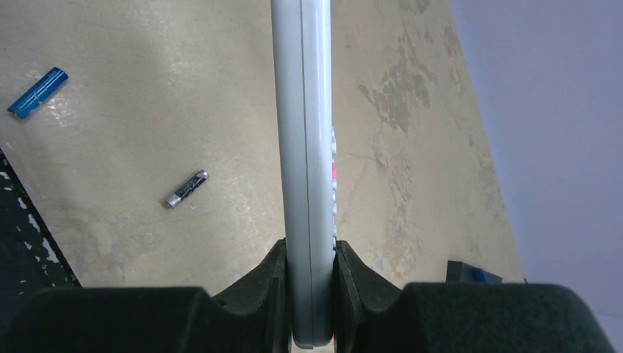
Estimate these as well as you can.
- How much farther than the surface at column 263, row 280 is the surface at column 98, row 62 from the camera?
1) 9.3 cm
2) 27.4 cm
3) 47.2 cm
4) 16.0 cm
- 4
- Could you work out the distance between the surface at column 261, row 284 and the surface at column 263, row 280?
- 0.4 cm
- Estimate the real-world distance between the surface at column 98, row 62 and the surface at column 169, row 76.
1) 3.0 cm
2) 5.3 cm
- 2
- How far does the camera sit from the surface at column 358, row 251?
1) 19.6 cm
2) 4.6 cm
3) 40.8 cm
4) 9.5 cm
- 3
- Estimate the camera's range to the surface at column 125, row 202.
1) 25.2 cm
2) 39.7 cm
- 1
